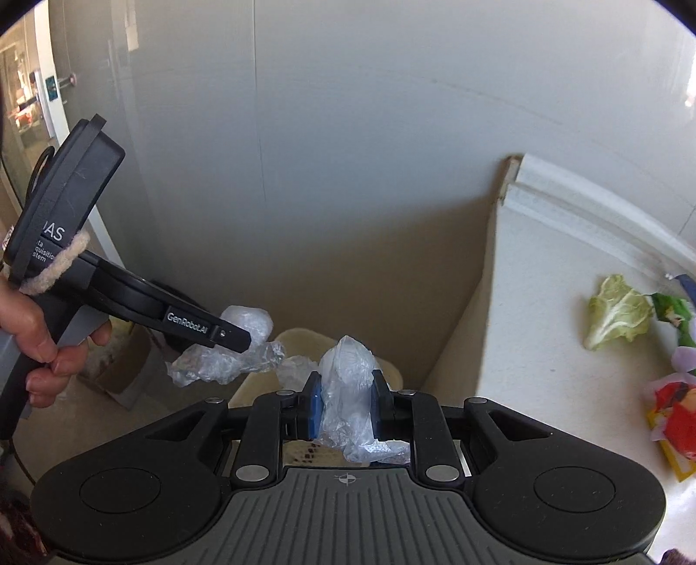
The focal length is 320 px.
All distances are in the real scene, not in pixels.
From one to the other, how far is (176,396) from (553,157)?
3.625 ft

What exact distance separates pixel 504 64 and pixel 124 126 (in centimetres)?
62.8

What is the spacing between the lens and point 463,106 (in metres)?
0.281

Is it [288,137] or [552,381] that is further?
[288,137]

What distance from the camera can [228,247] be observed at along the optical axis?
22.37 inches

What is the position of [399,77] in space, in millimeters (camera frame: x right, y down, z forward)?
(53, -245, 281)

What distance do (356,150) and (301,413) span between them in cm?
34.8

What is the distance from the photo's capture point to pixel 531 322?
8.27 inches

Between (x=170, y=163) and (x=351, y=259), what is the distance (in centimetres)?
36.8

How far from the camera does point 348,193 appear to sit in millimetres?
408

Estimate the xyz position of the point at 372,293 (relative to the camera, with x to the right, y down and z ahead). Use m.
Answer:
(0.036, -0.019, 0.518)

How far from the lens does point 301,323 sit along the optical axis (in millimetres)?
645

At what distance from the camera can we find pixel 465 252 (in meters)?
0.406

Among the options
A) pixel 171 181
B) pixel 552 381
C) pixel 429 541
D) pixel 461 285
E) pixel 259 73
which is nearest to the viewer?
pixel 429 541

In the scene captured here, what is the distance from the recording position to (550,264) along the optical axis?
0.259 m

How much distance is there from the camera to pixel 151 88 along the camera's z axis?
36.4cm

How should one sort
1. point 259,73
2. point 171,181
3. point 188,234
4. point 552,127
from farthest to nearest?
point 188,234
point 171,181
point 259,73
point 552,127

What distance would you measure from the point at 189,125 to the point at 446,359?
0.537 metres

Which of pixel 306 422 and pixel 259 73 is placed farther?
pixel 259 73

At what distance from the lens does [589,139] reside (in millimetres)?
242

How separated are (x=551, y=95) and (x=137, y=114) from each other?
0.624 metres

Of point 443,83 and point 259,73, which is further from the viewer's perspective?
point 259,73

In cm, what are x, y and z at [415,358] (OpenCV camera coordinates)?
(12.3, 9.9, 59.3)
